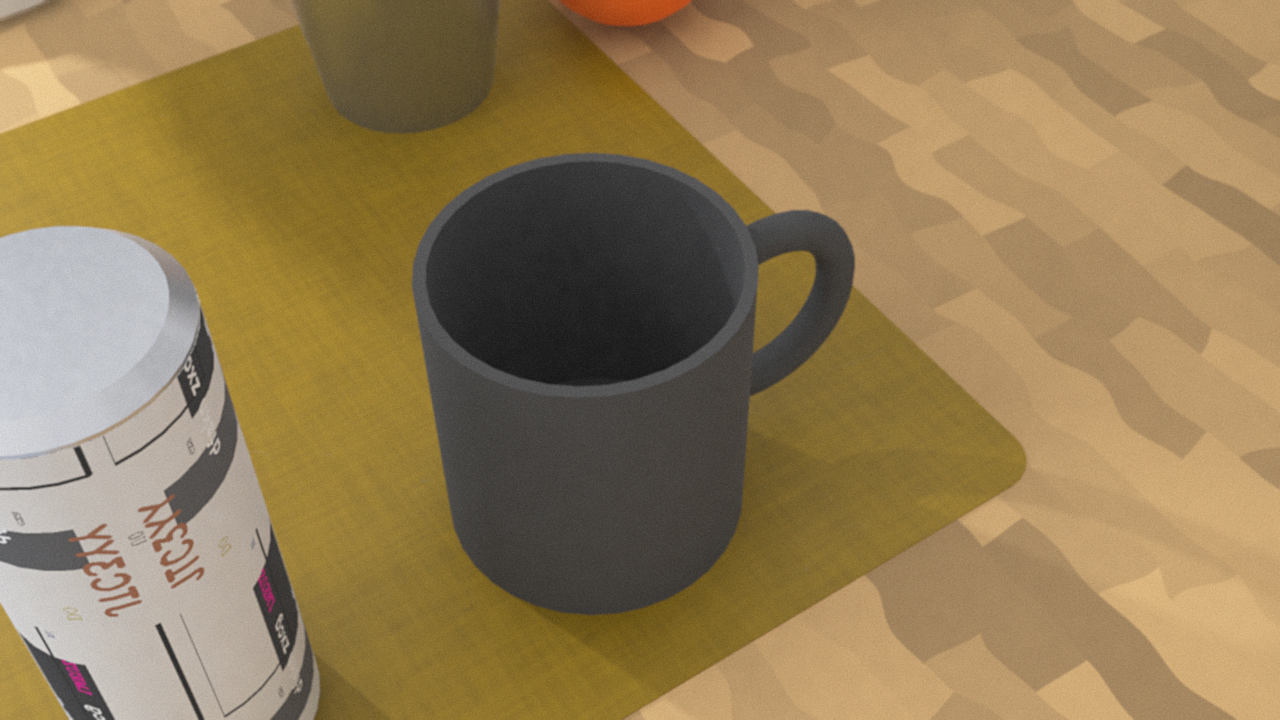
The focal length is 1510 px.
Estimate how far the point at (487,452) lies from the mug at (595,315) in the physical scene. [cm]
7.5 cm.

how much farther is the mug at (595,315) compared to the point at (203,338)
[cm]
13.7 cm.

Given 28 cm, is the point at (152,6) nearer the camera than that?
No.

How far away from the viewer does the point at (926,509) sit (cm)?
39.1 cm.

The point at (109,430) — depth (cm)?
24.4 cm.

How far back from the lens is the point at (487,452) (cm)?
33.4 cm.

How far back from the lens is the point at (840,313) (cm)?
38.9 cm.

Check whether the distance from the camera to the point at (58,717) exceeds 47 cm.
No.

